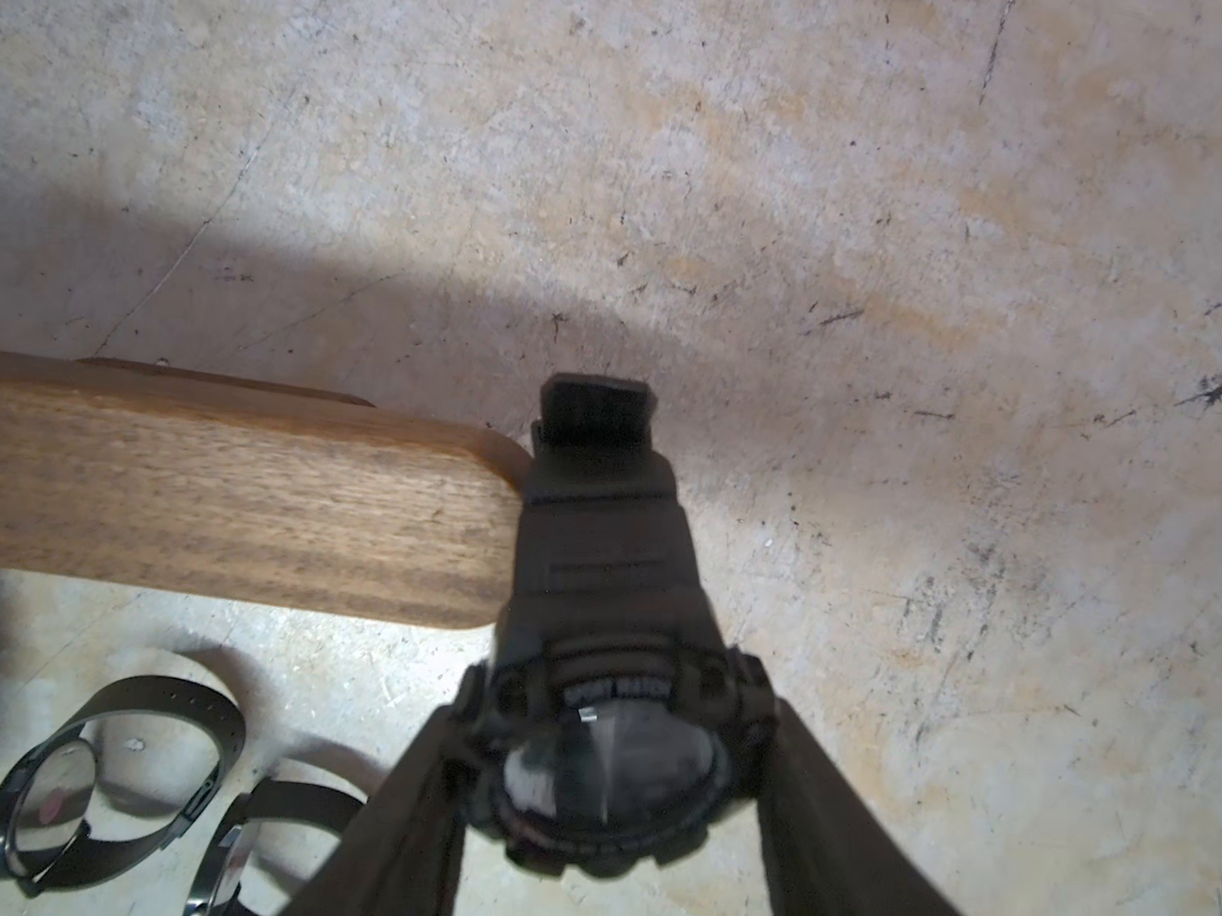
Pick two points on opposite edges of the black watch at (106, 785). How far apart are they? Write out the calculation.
True size ≈ 5.6 cm
Opposite edges: (58, 729), (160, 848)
Apparent size = √((160 − 58)² + (848 − 729)²) = 157 px
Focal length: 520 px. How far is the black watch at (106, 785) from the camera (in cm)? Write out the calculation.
Depth = focal length × true size ÷ apparent size = 520 × 5.6 ÷ 157 = 18.5 cm
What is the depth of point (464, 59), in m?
0.202
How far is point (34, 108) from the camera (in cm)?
19.9
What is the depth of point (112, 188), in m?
0.201
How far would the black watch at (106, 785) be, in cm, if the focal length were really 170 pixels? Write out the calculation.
Depth = focal length × true size ÷ apparent size = 170 × 5.6 ÷ 157 = 6.1 cm
